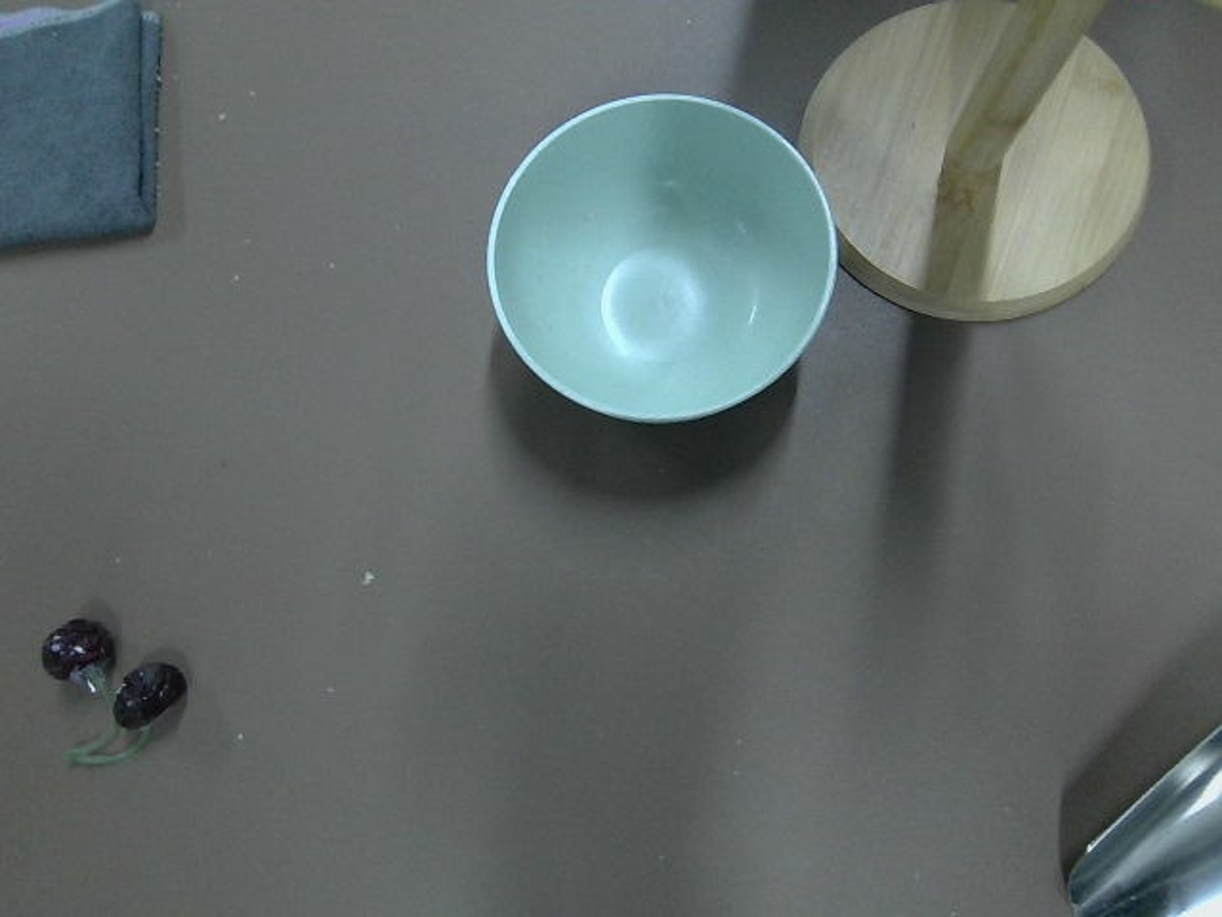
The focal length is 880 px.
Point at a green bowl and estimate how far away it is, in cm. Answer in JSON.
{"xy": [663, 237], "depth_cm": 38.6}
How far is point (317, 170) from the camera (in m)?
0.420
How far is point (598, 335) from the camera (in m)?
0.378
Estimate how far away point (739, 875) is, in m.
0.345
